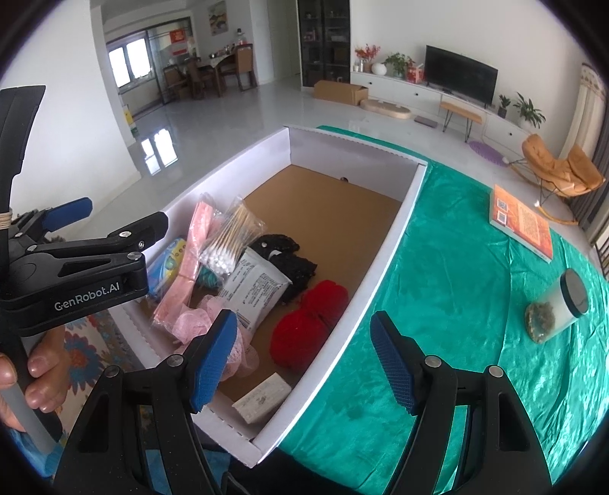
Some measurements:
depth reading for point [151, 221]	12.5 centimeters
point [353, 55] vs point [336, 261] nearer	point [336, 261]
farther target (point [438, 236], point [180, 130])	point [180, 130]
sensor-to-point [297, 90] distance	289.7 centimeters
